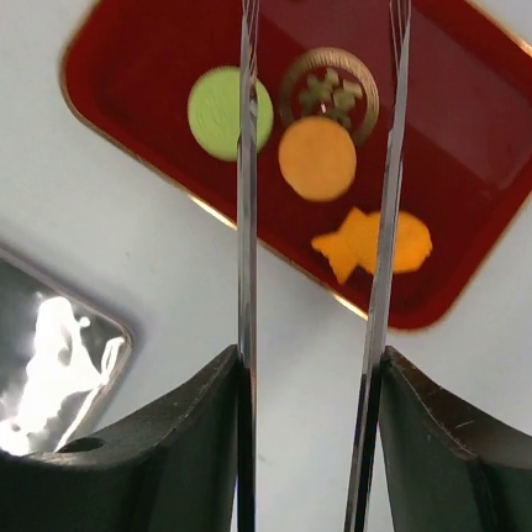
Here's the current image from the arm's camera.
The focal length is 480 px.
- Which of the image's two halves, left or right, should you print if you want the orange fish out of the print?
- Left
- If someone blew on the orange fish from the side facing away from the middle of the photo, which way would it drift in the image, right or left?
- Left
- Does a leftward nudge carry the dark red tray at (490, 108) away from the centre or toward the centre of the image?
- Toward the centre
